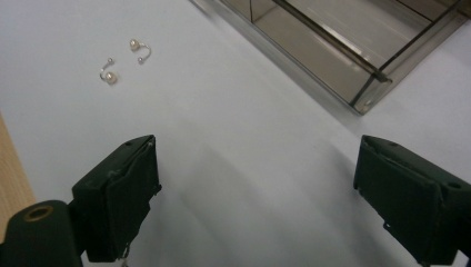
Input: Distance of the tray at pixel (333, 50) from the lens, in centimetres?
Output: Close to 9.9cm.
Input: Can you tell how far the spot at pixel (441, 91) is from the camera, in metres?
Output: Maybe 0.117m.
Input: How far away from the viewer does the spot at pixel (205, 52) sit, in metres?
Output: About 0.138m.
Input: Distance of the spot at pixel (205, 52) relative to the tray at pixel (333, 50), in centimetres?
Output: That's roughly 7.1cm.
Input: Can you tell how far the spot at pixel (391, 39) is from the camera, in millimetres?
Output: I'd estimate 128mm.
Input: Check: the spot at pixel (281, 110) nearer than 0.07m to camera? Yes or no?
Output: No.
